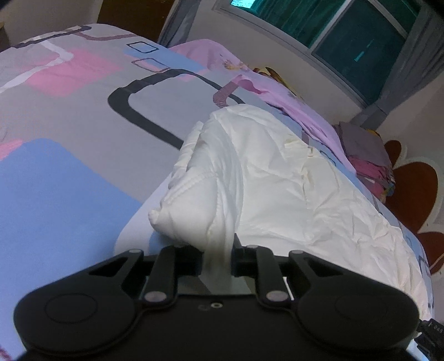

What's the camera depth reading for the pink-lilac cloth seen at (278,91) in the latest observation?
0.646 m
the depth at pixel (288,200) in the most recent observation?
0.219 m
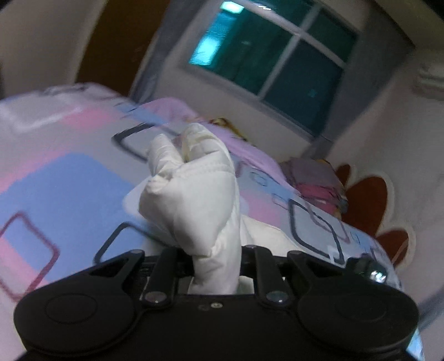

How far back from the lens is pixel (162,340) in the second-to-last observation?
0.041 m
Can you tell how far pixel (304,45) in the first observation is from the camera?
1.282 m
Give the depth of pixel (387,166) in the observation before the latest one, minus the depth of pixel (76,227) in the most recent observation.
0.876 m
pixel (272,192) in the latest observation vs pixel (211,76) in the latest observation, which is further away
pixel (211,76) in the latest observation
